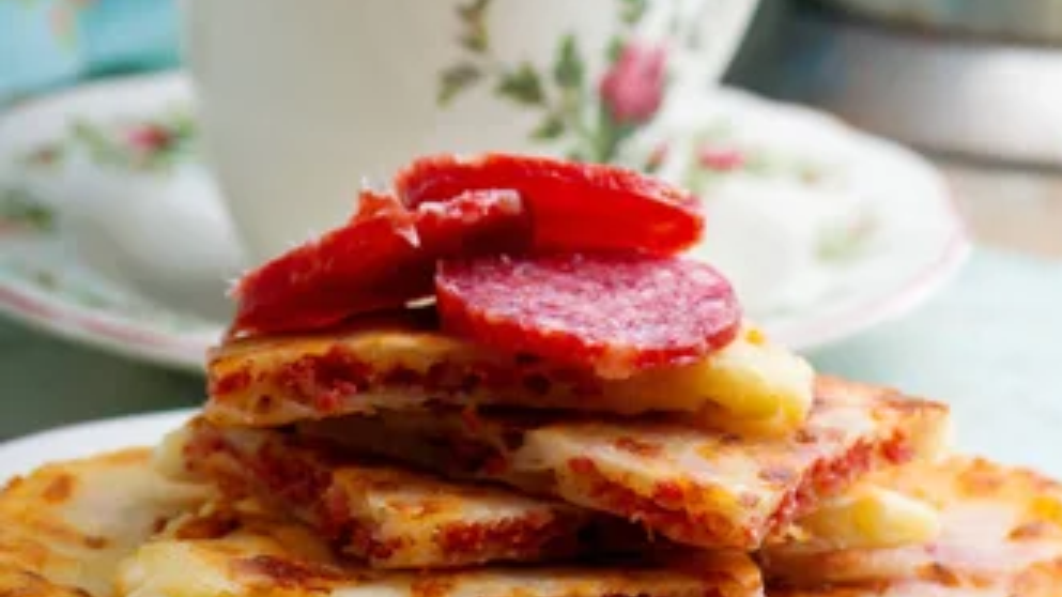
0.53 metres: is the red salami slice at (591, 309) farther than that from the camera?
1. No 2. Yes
2.
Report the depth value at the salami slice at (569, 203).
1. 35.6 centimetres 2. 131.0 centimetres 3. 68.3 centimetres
3.
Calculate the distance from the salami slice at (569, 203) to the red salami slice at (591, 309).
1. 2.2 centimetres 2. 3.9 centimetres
1.
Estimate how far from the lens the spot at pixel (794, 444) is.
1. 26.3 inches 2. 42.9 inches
1.
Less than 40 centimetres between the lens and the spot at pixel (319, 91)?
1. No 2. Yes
1.
